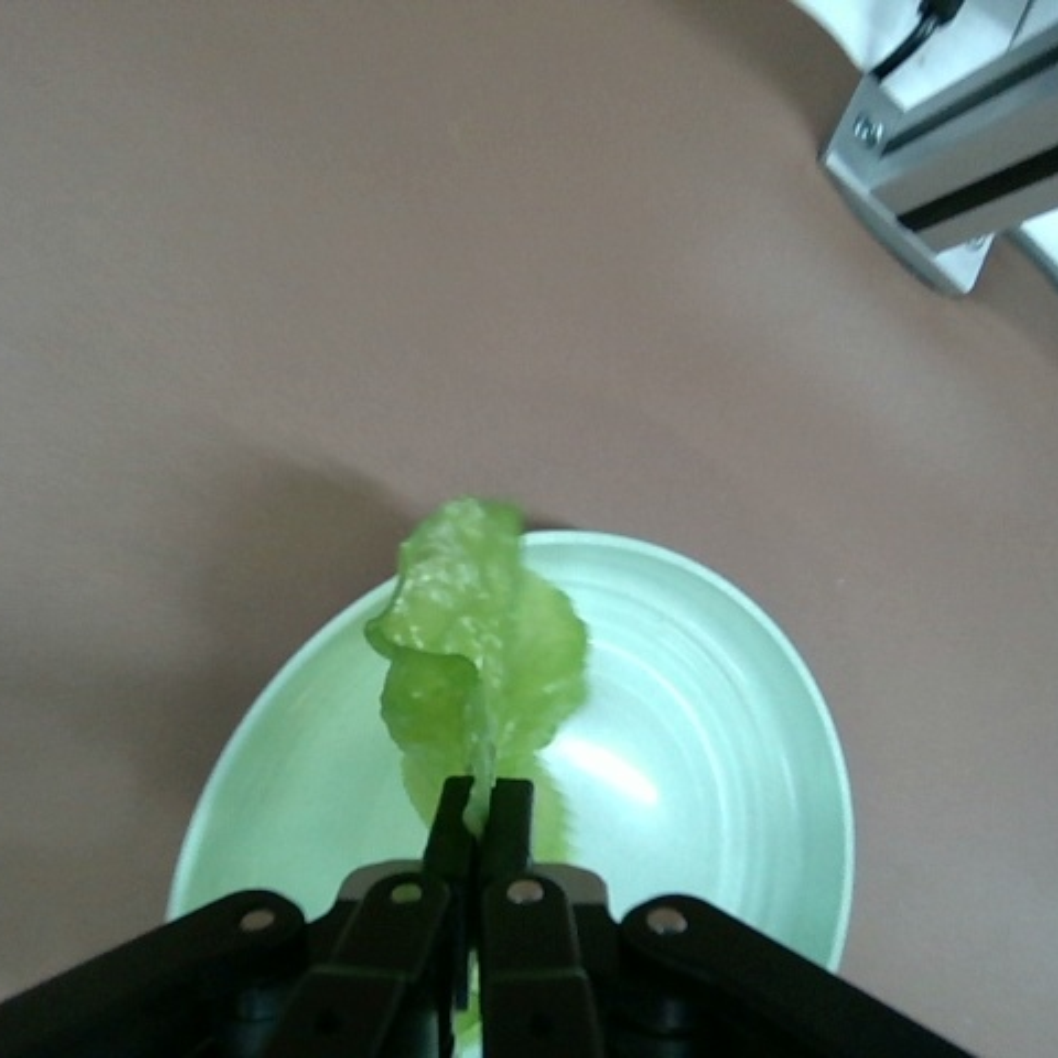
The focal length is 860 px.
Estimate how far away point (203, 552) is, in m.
0.215
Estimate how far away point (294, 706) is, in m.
0.204
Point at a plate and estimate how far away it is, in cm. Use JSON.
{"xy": [697, 765], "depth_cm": 26.0}
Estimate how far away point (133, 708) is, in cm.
20.8
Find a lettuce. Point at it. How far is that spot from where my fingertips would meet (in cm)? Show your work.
Where the fingertips would meet: pixel (486, 861), depth ≈ 16.4 cm
Lettuce: pixel (481, 640), depth ≈ 16.3 cm
Forward = object depth - fingertip depth = 16.3 - 16.4 = -0.1 cm
Right of the fingertips ≈ -0.1 cm
Down from the fingertips ≈ -4.3 cm
Straight-line distance = sqrt(forward^2 + right^2 + down^2) = sqrt((-0.1)^2 + (-0.1)^2 + (-4.3)^2) = 4.3 cm
